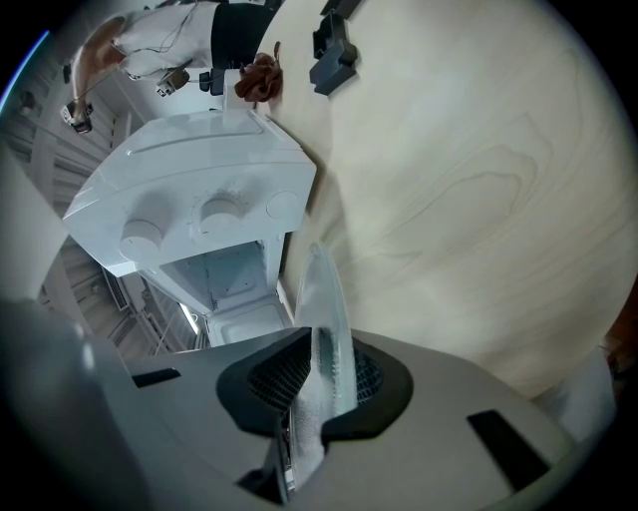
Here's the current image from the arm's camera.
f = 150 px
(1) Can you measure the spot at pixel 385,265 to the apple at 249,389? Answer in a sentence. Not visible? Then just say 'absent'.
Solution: absent
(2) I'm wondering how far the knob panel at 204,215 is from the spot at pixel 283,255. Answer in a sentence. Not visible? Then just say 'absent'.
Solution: The distance of the spot at pixel 283,255 from the knob panel at 204,215 is about 0.265 metres.
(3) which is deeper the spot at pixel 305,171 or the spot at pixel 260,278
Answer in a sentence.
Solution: Between the spot at pixel 260,278 and the spot at pixel 305,171, the one that lies farther from the camera is the spot at pixel 260,278.
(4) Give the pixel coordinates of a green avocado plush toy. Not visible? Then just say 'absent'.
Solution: absent
